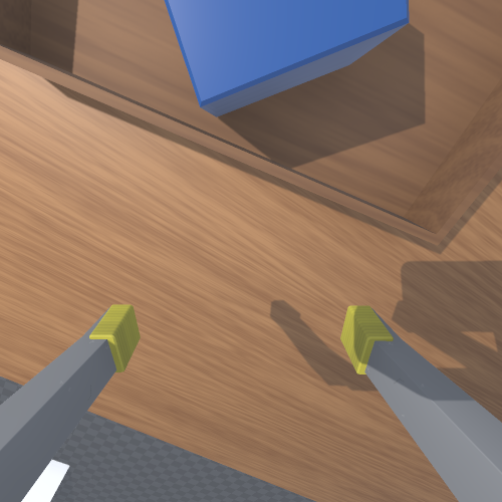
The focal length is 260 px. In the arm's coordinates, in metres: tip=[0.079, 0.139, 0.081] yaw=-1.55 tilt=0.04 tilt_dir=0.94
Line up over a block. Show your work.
Block: at (275, 36)
Going straight down, the gripper lands at: (243, 235)
Gap right in the image ≈ 0.012 m
Gap up in the image ≈ 0.095 m
Image right, in the arm's axes = (cos(yaw), sin(yaw)) = (cos(-1.55), sin(-1.55)) = (0.021, -1.000)
Image up, in the arm's axes = (-sin(yaw), cos(yaw)) = (1.000, 0.021)
Move = gap right · image right + gap up · image up = 0.012 · (0.021, -1.000) + 0.095 · (1.000, 0.021) = (0.095, -0.010) m
Target = tip + move = (0.079, 0.139) + (0.095, -0.010) = (0.174, 0.129) m
Length of the move = √(0.095² + (-0.010)²) = 0.096 m
Lined up already (within 0.02 m)? 0.096 ≥ 0.02, so no
